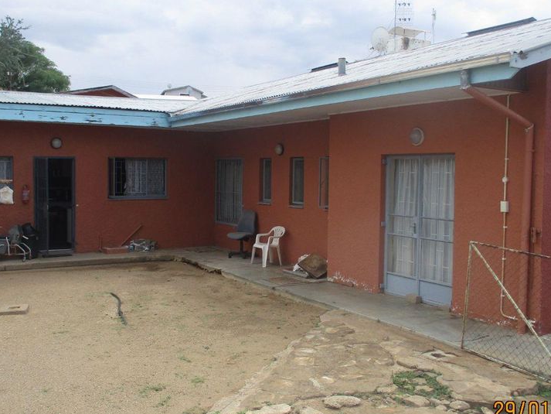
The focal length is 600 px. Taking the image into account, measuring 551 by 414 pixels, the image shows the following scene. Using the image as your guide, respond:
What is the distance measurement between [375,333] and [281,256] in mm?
4971

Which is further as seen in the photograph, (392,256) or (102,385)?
(392,256)

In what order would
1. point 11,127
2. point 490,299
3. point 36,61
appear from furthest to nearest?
1. point 36,61
2. point 11,127
3. point 490,299

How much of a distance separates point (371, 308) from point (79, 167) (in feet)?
25.4

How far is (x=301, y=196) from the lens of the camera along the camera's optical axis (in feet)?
37.1

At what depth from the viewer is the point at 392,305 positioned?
26.3 ft

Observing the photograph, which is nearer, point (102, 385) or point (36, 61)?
point (102, 385)

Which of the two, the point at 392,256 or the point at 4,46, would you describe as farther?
the point at 4,46

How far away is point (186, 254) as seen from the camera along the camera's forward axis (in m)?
13.2

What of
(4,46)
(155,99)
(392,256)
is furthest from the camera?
(4,46)

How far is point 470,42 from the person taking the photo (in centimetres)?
844

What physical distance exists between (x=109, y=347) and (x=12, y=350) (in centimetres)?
102

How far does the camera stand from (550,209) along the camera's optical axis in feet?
21.1

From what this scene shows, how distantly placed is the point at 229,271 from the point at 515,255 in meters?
5.59

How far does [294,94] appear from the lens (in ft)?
28.2

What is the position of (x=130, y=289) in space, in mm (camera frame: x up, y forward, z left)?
(-1355, 9970, 2391)

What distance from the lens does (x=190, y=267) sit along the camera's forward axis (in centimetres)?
1225

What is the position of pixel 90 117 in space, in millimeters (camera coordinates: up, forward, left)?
(1807, 12117, 3724)

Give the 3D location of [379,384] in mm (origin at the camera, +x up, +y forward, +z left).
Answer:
(-1546, 5259, -907)

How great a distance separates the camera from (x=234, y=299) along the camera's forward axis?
29.8 feet

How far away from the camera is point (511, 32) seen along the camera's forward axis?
8.05 m

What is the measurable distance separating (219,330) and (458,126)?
3.84 meters

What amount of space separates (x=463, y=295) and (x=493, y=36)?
11.8 feet
